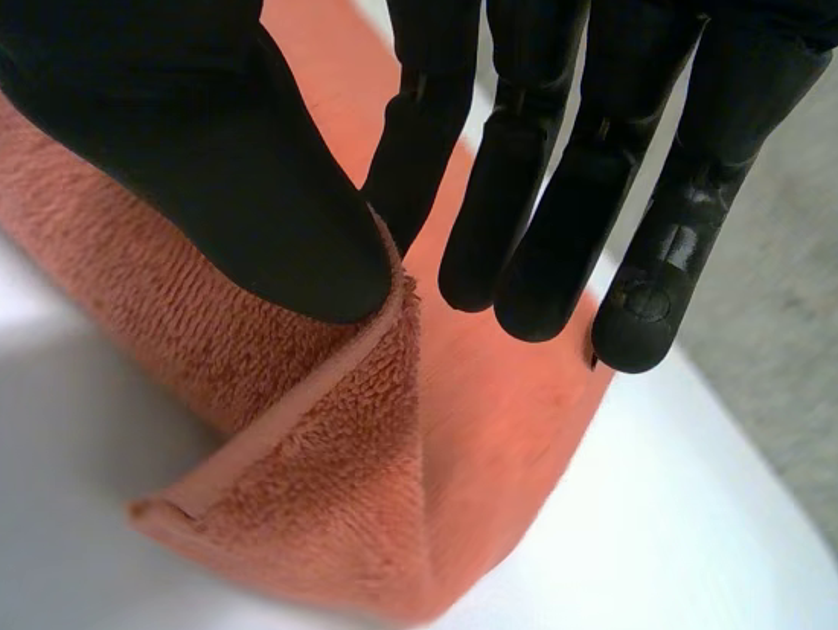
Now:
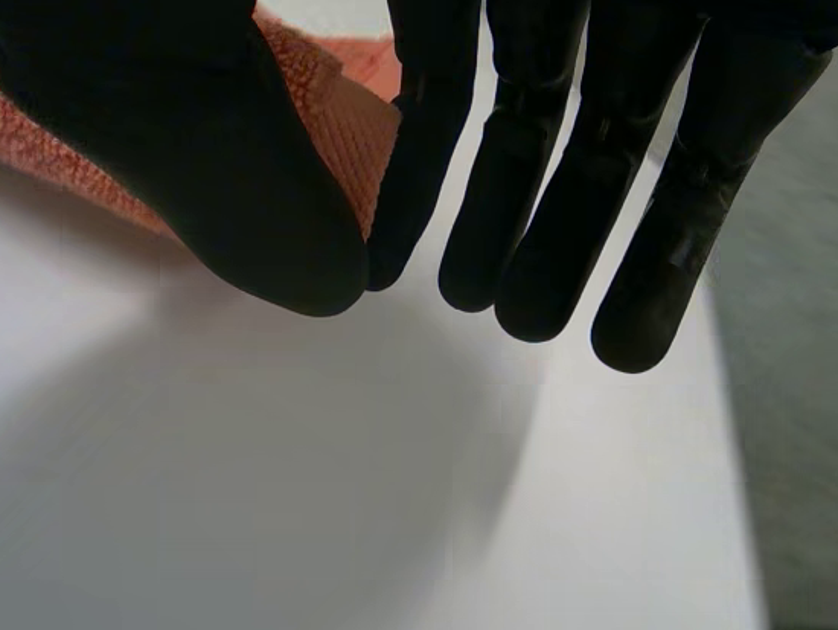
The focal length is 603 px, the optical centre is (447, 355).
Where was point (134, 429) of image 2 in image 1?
out of view
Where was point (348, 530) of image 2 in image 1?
out of view
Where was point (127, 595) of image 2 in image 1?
out of view
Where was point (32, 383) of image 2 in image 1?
out of view
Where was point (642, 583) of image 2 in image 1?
out of view
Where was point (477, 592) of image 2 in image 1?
out of view
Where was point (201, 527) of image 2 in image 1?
out of view
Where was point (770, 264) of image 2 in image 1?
out of view
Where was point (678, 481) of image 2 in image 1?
out of view
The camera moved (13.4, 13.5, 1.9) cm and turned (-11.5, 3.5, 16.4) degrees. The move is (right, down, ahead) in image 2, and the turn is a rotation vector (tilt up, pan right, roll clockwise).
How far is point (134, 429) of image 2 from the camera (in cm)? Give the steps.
Same point in image 1: out of view, so can't triangulate
Estimated depth ≈ 14.8 cm
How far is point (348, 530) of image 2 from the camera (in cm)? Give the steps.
Same point in image 1: out of view, so can't triangulate
Estimated depth ≈ 17.0 cm
